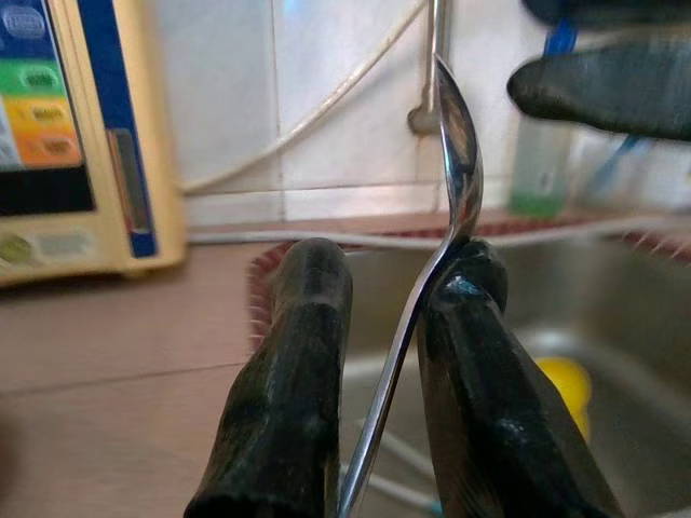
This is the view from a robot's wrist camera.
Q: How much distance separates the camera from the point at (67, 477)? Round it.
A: 17 centimetres
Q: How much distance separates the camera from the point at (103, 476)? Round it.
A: 17 centimetres
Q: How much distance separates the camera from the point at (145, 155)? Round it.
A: 29 centimetres
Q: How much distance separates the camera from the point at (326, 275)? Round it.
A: 9 centimetres
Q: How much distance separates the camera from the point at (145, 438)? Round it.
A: 19 centimetres
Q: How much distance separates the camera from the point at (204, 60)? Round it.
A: 42 centimetres
